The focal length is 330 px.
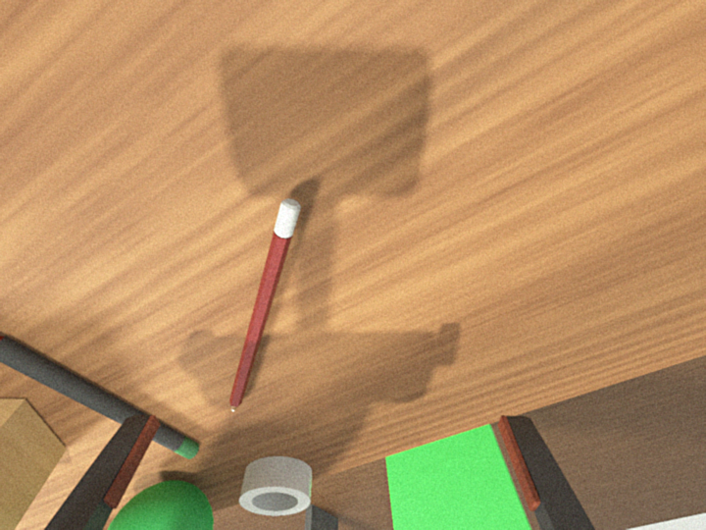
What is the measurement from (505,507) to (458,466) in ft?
0.724

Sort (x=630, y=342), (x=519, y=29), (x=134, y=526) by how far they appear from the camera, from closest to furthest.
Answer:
1. (x=519, y=29)
2. (x=630, y=342)
3. (x=134, y=526)

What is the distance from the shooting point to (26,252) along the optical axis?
13.1 cm

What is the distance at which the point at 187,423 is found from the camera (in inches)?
8.05

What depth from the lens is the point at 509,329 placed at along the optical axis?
0.167m

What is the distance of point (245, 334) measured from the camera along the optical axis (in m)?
0.162

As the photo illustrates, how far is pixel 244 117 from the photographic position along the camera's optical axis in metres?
0.106

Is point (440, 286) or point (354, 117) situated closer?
point (354, 117)

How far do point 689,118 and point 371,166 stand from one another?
0.356 ft

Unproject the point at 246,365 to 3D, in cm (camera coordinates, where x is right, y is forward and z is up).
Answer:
(-5.3, 16.5, -5.0)

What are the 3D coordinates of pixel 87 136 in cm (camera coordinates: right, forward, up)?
(-8.6, 10.8, 4.2)

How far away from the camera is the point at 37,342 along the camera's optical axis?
159 mm

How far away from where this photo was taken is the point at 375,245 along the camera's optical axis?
0.445 ft

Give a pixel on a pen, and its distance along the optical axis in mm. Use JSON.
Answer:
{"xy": [86, 393], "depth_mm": 172}

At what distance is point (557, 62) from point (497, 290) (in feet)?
0.294

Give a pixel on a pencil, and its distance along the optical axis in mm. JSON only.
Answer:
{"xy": [265, 295], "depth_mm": 140}

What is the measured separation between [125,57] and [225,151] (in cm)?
3.5

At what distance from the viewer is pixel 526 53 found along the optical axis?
0.325 feet
